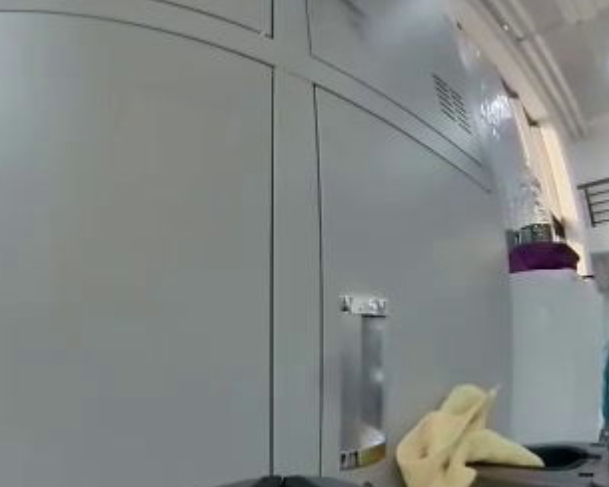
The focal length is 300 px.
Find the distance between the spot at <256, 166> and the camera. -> roughly 16.5 cm
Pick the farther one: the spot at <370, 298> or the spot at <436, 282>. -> the spot at <436, 282>
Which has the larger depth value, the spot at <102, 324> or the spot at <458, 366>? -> the spot at <458, 366>
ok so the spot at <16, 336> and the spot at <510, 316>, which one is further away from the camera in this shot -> the spot at <510, 316>
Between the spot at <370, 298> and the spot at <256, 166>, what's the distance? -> roughly 10.4 cm
